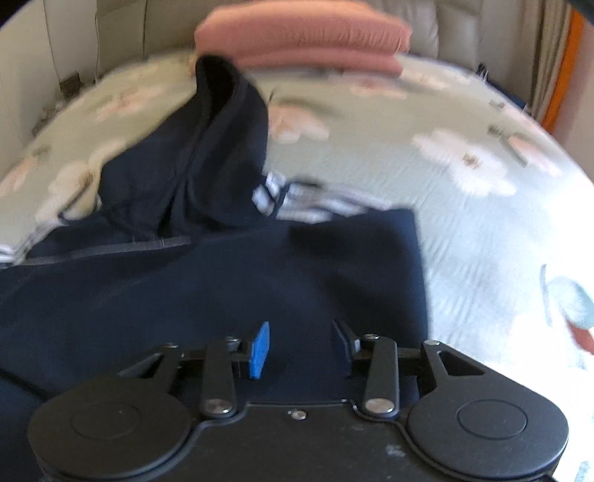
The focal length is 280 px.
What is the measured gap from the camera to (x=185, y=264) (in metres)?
0.22

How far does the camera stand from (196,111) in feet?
1.13

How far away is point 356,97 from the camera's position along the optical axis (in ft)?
1.61

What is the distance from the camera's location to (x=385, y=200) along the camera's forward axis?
0.967 ft

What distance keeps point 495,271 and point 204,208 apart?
0.30 m

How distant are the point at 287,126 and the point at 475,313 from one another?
1.177 ft

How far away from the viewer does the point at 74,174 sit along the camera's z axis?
0.33 m

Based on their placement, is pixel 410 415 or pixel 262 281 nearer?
pixel 410 415

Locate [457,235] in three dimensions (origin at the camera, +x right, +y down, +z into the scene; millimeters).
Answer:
(173, -26, 269)

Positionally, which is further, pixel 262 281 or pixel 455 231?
pixel 455 231

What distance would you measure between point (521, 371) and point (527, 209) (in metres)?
0.27

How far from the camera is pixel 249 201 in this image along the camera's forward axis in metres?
0.25

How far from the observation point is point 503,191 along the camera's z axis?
1.091ft

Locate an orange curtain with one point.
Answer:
[563, 74]

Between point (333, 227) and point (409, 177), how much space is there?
0.550 feet

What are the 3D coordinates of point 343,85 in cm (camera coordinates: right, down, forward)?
(9.8, -40.4, 53.8)

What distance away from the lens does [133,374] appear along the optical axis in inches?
2.49

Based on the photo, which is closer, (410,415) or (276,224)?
(410,415)

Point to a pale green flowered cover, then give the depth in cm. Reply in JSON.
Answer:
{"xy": [426, 156], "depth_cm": 36.3}
